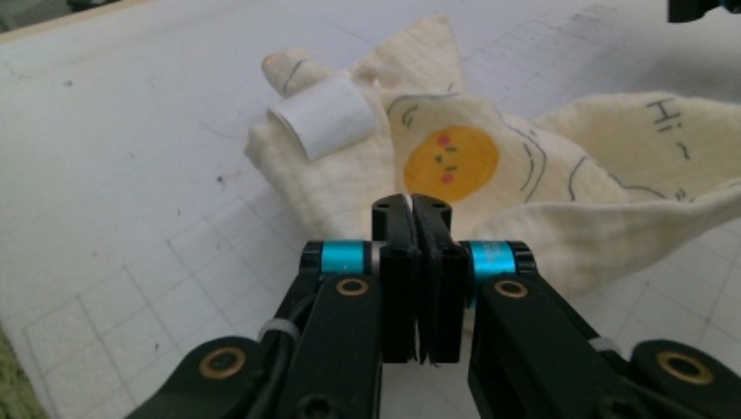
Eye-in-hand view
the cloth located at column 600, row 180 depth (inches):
6.3
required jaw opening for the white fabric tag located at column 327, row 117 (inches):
1.4
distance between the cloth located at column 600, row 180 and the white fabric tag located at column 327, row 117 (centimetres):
11.9
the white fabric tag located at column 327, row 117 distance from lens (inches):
6.5
